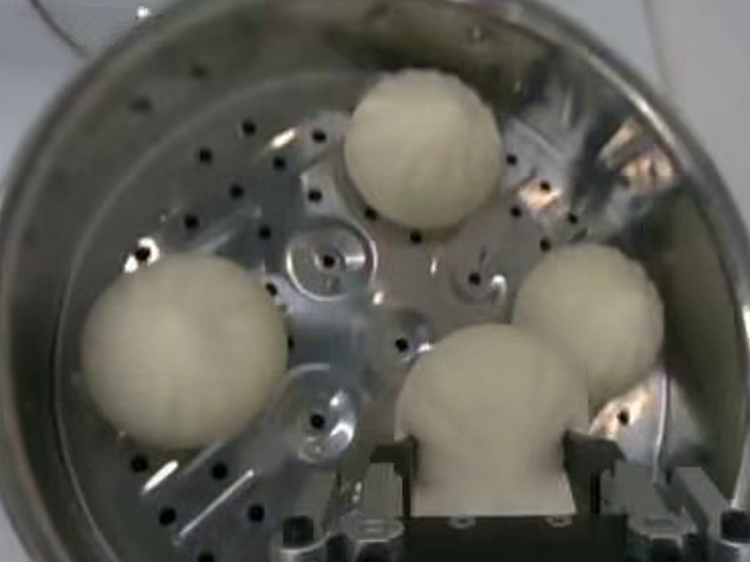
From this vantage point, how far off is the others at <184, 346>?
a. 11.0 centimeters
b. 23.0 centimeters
b.

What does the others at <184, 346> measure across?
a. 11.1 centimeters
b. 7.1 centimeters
b.

